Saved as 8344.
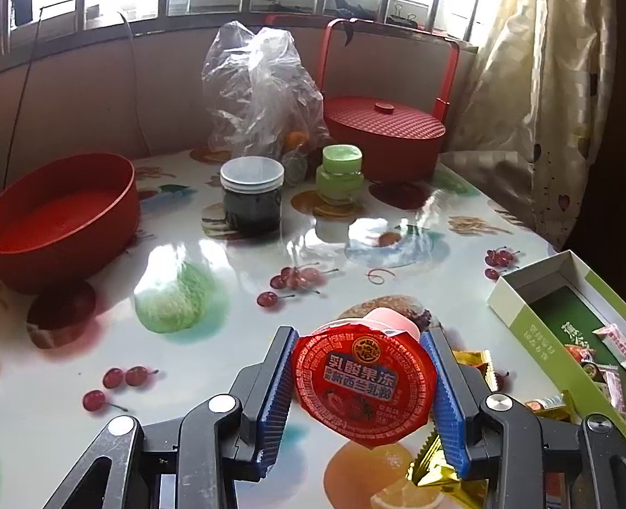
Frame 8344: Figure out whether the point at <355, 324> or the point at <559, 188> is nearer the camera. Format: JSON {"answer": "point at <355, 324>"}
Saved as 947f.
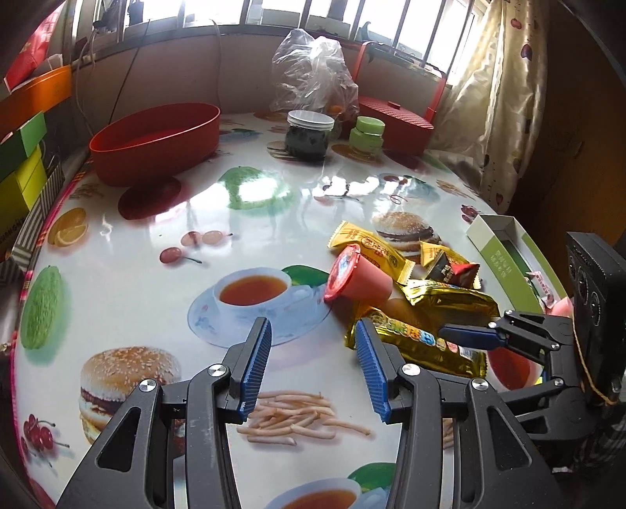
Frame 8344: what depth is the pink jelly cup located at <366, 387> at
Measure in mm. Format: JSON {"answer_mm": 101}
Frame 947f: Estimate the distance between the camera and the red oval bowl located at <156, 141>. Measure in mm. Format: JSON {"answer_mm": 206}
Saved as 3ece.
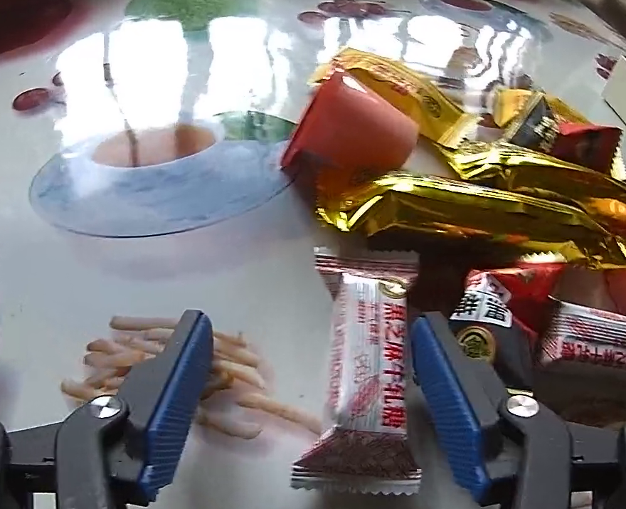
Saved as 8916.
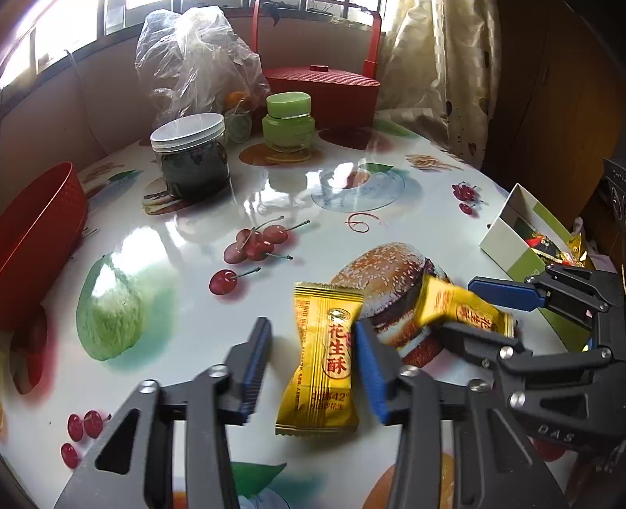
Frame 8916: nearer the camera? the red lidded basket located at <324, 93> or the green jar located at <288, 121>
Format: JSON {"answer": "green jar"}
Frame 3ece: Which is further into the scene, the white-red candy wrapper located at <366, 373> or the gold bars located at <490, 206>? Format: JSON {"answer": "gold bars"}
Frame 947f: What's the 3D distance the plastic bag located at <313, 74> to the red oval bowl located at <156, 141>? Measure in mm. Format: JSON {"answer_mm": 276}
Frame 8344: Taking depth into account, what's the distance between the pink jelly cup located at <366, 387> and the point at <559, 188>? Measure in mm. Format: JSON {"answer_mm": 792}
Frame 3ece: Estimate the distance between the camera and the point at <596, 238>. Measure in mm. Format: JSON {"answer_mm": 143}
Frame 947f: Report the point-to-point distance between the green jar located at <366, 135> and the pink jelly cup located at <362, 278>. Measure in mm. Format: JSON {"answer_mm": 305}
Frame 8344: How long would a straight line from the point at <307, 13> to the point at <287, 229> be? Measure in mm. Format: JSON {"answer_mm": 414}
